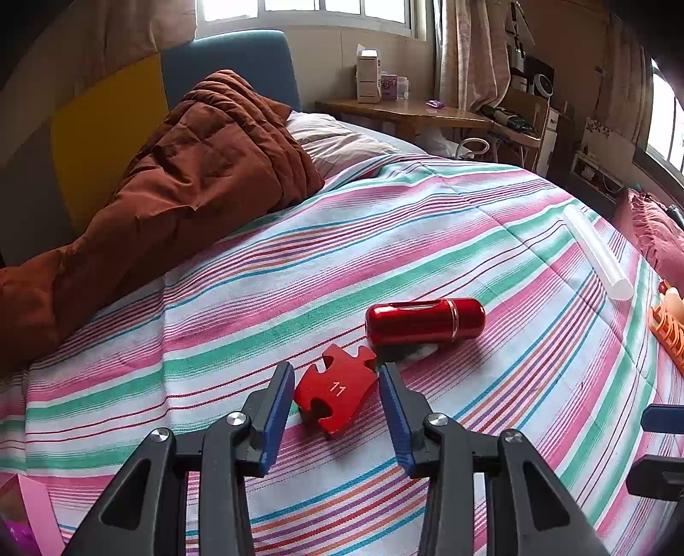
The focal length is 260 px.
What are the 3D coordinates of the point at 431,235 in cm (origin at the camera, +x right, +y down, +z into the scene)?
(8.5, -5.6, 22.0)

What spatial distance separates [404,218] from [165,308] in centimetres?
22.1

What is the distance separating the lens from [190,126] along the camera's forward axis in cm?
23.8

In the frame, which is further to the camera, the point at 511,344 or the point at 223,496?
the point at 511,344

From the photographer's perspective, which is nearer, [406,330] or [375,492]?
[375,492]

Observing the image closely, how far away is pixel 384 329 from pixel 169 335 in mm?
140

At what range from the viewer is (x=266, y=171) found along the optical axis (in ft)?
0.770

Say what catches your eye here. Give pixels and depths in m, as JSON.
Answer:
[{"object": "red capsule-shaped case", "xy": [423, 320], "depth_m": 0.139}, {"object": "striped bedspread", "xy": [299, 278], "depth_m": 0.188}]

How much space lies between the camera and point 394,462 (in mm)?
107

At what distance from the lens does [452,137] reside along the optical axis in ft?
2.470

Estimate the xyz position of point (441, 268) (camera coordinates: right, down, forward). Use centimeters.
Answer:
(8.2, -2.4, 19.3)

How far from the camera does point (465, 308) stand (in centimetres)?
13.9

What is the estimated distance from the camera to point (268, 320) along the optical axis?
164 millimetres

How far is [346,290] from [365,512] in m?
0.137

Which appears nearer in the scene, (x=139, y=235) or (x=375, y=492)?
(x=375, y=492)

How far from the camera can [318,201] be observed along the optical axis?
25.0cm

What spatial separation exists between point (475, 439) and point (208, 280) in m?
0.195

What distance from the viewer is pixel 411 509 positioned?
90mm
